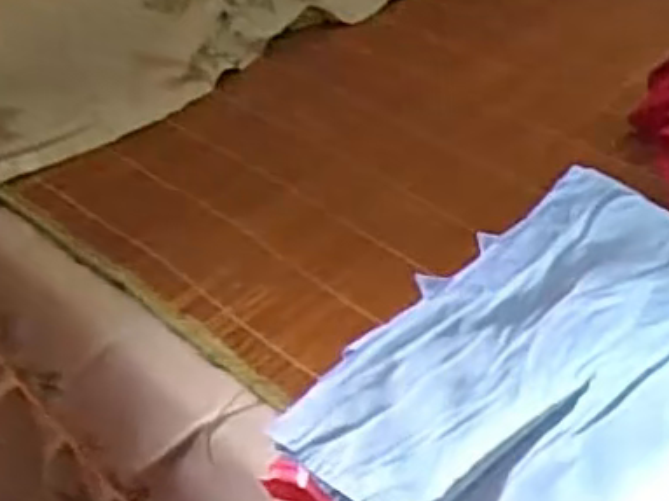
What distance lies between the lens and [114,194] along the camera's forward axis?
2.671 feet

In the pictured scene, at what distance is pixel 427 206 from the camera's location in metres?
0.789

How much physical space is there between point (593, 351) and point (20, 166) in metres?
0.498

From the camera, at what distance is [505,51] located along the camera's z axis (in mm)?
967

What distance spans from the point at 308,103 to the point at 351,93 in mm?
42

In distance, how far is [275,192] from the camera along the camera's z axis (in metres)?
0.820

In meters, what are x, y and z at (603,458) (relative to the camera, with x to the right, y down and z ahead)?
(0.135, 0.104, 0.534)

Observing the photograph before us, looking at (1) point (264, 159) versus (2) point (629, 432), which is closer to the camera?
(2) point (629, 432)

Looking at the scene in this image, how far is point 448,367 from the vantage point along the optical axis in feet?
1.926

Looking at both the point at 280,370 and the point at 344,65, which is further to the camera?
the point at 344,65

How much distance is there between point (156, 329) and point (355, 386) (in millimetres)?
202

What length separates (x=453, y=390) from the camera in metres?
0.577

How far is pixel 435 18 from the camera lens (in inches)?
39.87

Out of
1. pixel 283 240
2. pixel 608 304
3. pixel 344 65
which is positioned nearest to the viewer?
pixel 608 304

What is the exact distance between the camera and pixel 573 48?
95.7cm

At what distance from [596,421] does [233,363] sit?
23.2cm

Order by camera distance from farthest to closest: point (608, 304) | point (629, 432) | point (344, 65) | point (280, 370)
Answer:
point (344, 65) > point (280, 370) > point (608, 304) > point (629, 432)

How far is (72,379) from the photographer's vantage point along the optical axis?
0.755 meters

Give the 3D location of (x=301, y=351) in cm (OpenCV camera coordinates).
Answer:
(-2.1, 6.4, 68.1)

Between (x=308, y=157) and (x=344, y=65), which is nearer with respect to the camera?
(x=308, y=157)

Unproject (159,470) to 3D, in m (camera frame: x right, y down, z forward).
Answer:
(-0.117, 0.148, 0.725)

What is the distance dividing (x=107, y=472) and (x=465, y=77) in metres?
0.450

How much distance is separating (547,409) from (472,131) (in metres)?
0.358
